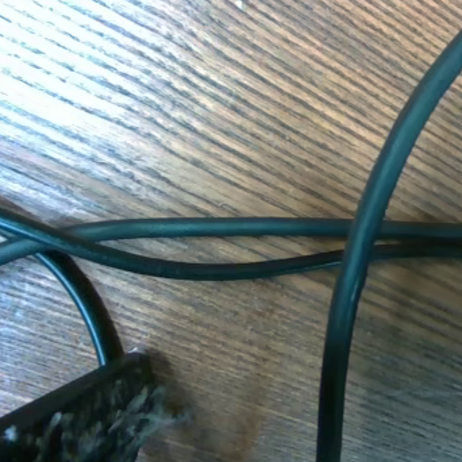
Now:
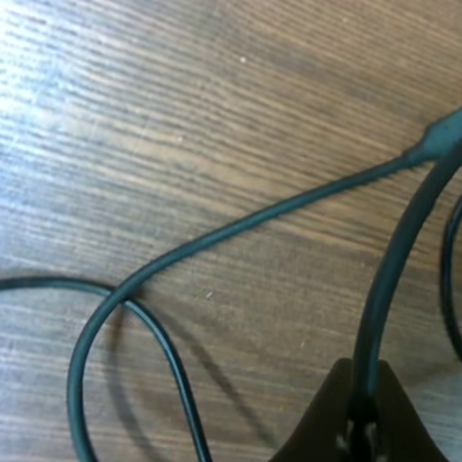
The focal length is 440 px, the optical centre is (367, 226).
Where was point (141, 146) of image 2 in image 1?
[56, 111]
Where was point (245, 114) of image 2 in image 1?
[229, 88]
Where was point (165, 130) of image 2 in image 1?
[100, 92]
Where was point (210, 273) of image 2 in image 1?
[138, 319]
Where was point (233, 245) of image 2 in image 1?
[180, 282]
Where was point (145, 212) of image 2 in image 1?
[48, 214]
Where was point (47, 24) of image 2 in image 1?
out of view
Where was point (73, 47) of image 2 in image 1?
out of view
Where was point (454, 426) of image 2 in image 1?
out of view
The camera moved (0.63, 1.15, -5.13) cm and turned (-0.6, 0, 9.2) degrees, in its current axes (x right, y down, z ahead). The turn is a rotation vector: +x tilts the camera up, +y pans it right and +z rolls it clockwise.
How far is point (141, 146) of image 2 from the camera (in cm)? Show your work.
In image 1: (56, 111)
Lens distortion: small
With the camera's turn undone = (56, 111) rotated by (0.6, 0, -9.2) degrees = (41, 157)
Shift in x = 41 - 141 = -100 px
Pixels from centre = 41 - 367 = -326 px
Depth = (focal length * move right - pixels from centre * move ahead) / shift = (440 * 0.63 - (-326) * (-5.13)) / (-100) = (277.2 - 1672.38) / (-100) = -1395.18 / (-100) = 14.0 cm
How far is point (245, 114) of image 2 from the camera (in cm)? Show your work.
In image 1: (229, 88)
Lens distortion: small
With the camera's turn undone = (229, 88) rotated by (0.6, 0, -9.2) degrees = (208, 107)
Shift in x = 208 - 245 = -37 px
Pixels from centre = 208 - 367 = -159 px
Depth = (focal length * move right - pixels from centre * move ahead) / shift = (440 * 0.63 - (-159) * (-5.13)) / (-37) = (277.2 - 815.67) / (-37) = -538.47 / (-37) = 14.6 cm
